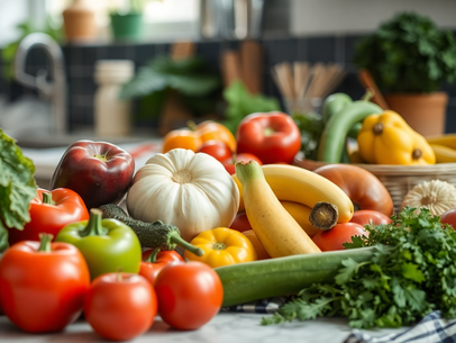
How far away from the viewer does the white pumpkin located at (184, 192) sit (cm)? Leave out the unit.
110.1
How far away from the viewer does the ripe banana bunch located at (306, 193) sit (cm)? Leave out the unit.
114.7
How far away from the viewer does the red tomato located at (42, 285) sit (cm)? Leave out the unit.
89.1
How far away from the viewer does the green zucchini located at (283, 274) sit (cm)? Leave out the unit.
98.1
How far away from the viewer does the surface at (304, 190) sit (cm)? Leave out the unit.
114.7
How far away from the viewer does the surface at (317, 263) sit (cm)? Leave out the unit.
97.9
